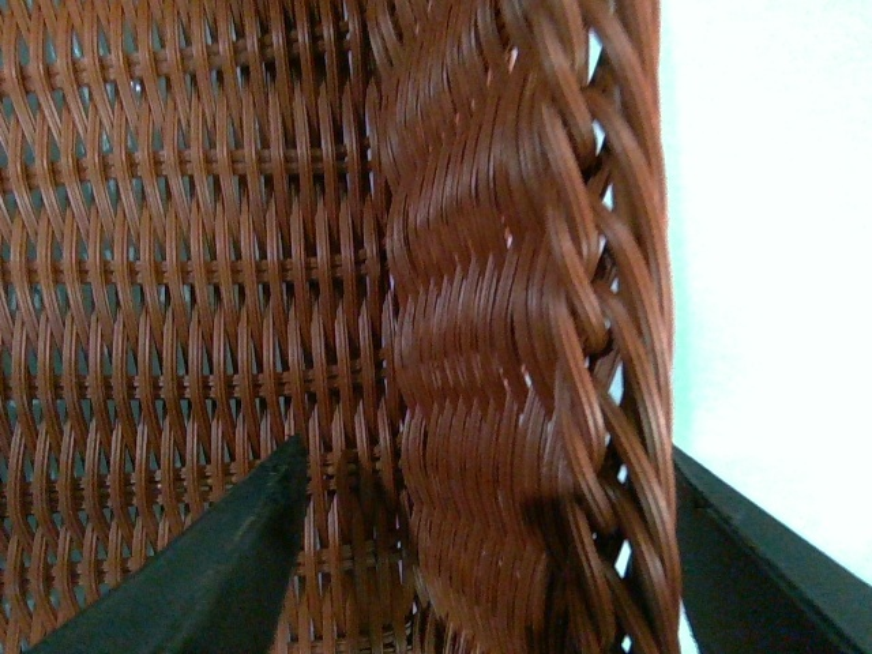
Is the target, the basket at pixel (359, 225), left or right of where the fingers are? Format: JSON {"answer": "left"}
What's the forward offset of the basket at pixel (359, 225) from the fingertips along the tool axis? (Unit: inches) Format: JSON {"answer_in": 2.1}
